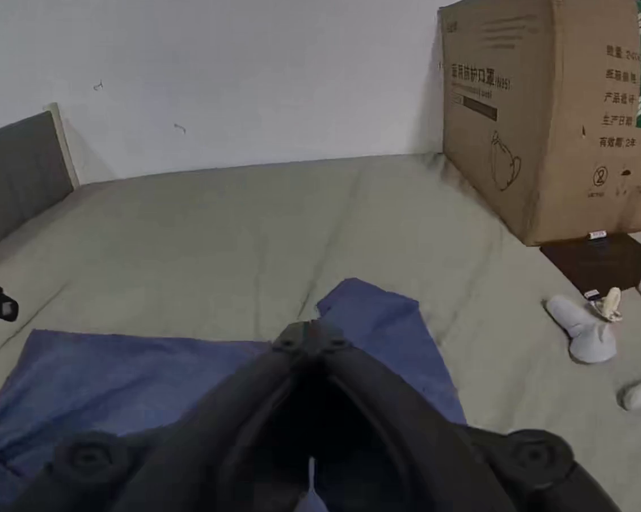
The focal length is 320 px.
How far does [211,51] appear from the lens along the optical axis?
87.0 cm

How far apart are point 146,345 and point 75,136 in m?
1.169

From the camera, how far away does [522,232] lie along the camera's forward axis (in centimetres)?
56.3

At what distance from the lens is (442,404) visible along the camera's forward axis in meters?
0.323

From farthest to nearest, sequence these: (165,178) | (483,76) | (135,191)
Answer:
(165,178)
(135,191)
(483,76)

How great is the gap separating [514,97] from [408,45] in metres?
0.508

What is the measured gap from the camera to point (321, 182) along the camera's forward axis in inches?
34.83

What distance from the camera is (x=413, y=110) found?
3.203 feet

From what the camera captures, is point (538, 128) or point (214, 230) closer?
point (538, 128)

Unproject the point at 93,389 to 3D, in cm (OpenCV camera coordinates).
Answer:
(-29.9, 19.7, 34.8)

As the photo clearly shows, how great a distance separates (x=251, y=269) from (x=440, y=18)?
0.951 m

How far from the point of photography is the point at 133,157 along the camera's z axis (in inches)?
42.86

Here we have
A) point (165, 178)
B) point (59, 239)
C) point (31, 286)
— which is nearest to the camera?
point (31, 286)

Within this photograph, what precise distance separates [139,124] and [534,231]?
1.274 m

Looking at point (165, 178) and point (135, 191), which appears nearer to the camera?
point (135, 191)

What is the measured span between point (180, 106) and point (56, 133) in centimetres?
61.3

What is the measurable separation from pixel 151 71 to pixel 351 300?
3.428ft

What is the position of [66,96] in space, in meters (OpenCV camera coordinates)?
(-1.054, -0.603, 0.932)

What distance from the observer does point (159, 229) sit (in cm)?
72.3

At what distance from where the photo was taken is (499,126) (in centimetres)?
60.0

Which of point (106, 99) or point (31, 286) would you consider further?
point (106, 99)

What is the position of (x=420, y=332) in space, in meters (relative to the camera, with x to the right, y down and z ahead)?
(0.130, 0.103, 0.410)

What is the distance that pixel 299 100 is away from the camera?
0.968 metres
